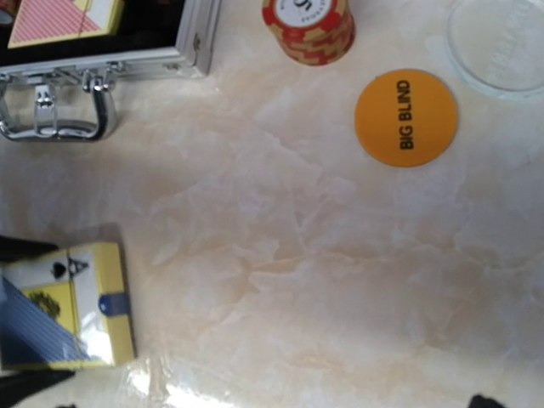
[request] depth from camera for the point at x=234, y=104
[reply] 229 mm
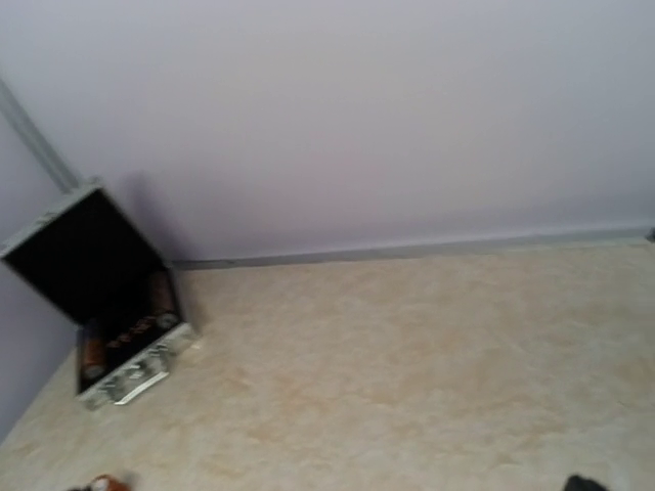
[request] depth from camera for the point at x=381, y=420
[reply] 492 mm
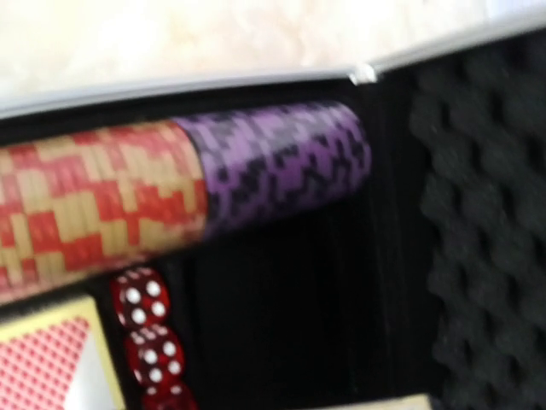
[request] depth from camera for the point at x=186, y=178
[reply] 116 mm
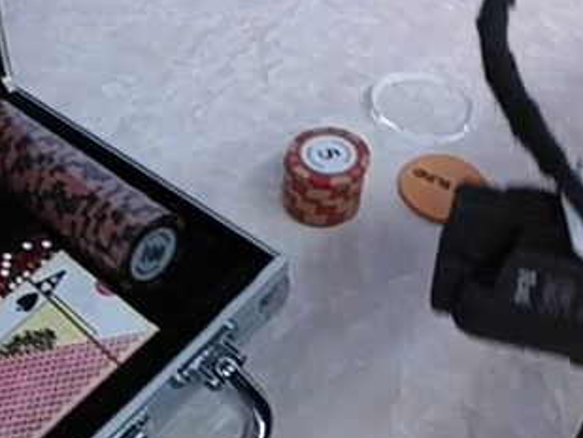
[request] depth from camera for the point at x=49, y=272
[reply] 278 mm
